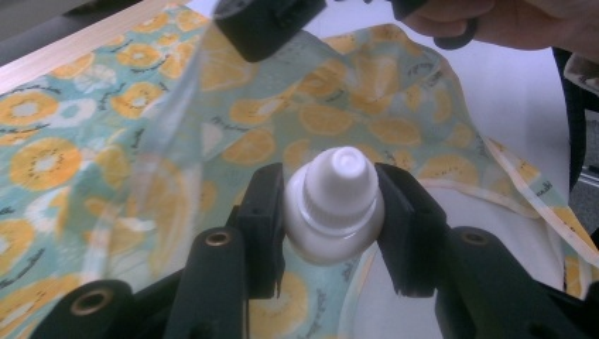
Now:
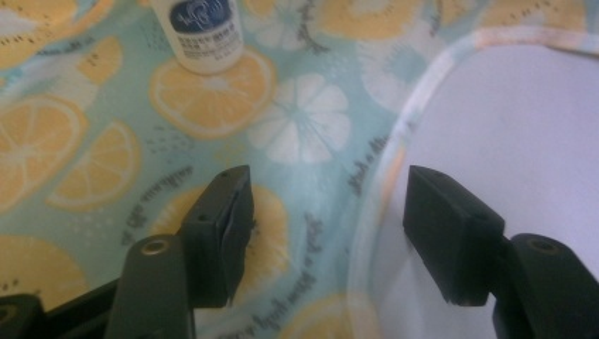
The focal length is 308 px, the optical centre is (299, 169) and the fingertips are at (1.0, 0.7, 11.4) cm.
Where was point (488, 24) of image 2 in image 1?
[422, 177]
